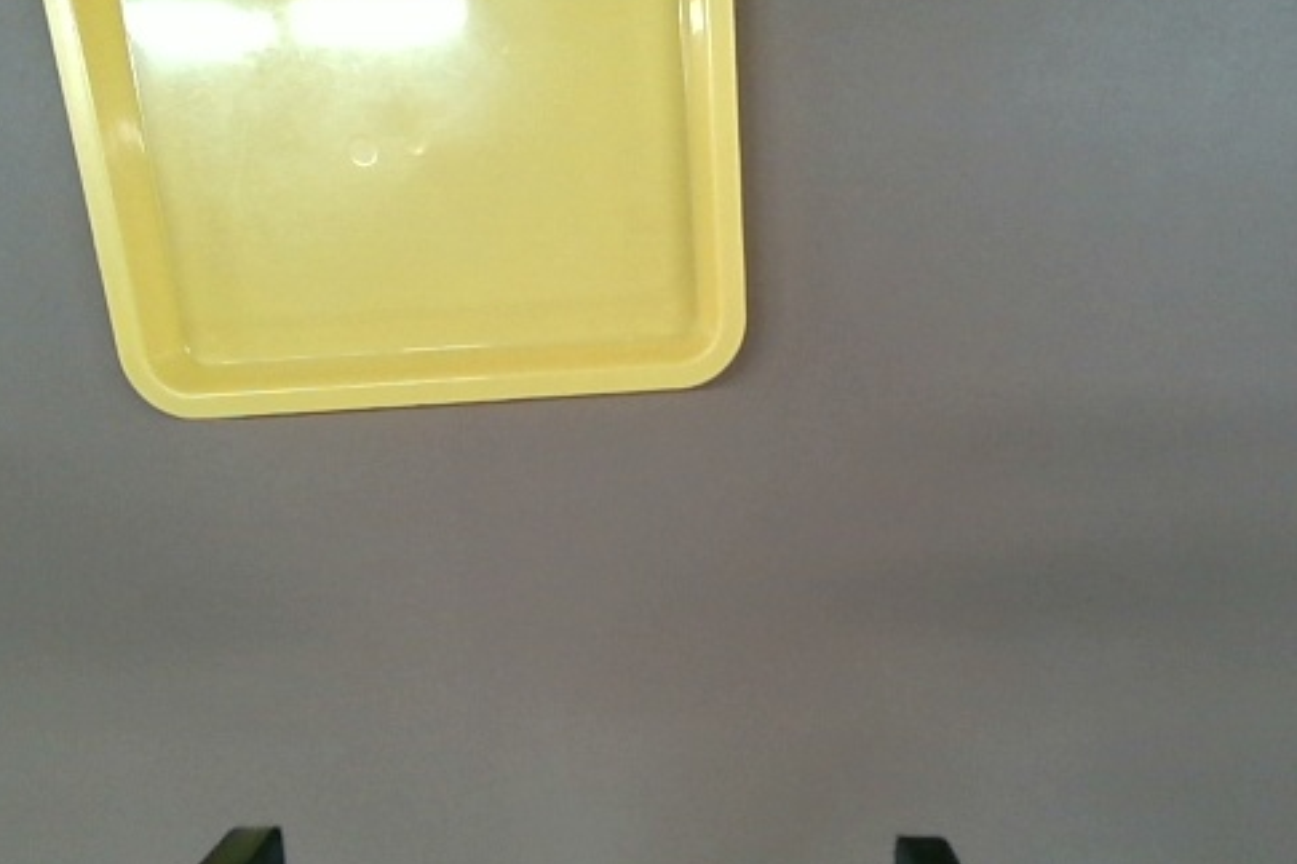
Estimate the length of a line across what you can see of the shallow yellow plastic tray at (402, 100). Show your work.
Actual size ≈ 33.1 cm
Edges: (77, 147), (733, 106)
Size in the image = √((733 - 77)² + (147 - 106)²) = 657 px
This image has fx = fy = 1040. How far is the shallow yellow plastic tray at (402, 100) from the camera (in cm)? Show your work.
Distance from the camera = focal length × actual size / size in the image = 1040 × 33.1 / 657 = 52.4 cm
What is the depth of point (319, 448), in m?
0.591
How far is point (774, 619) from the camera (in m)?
0.620
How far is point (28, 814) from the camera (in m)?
0.660
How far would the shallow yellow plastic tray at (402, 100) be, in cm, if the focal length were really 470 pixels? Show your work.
Distance from the camera = focal length × actual size / size in the image = 470 × 33.1 / 657 = 23.7 cm
